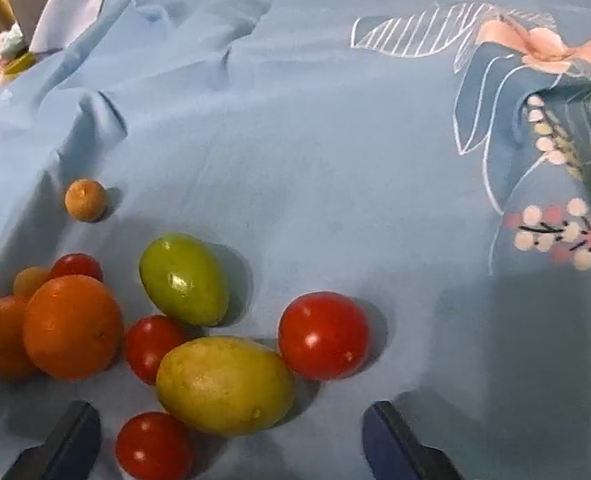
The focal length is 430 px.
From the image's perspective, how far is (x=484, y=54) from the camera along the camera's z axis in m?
0.20

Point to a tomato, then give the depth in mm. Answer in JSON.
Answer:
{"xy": [154, 449], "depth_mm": 120}

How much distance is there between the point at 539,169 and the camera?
0.462ft

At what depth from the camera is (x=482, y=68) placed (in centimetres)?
19.6

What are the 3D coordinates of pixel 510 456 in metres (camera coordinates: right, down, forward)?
(0.063, 0.057, 0.097)

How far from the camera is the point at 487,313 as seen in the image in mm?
138

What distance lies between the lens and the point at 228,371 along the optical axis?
4.86 inches

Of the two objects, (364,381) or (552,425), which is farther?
(364,381)

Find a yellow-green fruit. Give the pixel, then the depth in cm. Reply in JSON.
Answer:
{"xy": [226, 385], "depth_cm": 12.1}

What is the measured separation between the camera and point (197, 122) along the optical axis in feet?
0.89

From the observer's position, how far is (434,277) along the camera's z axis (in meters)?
0.16

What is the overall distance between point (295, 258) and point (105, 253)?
0.359ft

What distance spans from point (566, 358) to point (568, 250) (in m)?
0.04

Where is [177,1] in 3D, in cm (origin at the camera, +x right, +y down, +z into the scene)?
(-12.5, -28.2, 42.7)

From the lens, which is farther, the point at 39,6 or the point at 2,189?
the point at 39,6

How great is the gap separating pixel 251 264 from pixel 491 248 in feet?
0.34

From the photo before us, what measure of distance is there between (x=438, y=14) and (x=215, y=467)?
271 millimetres

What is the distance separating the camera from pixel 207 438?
0.14 metres

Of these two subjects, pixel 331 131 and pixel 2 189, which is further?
pixel 2 189
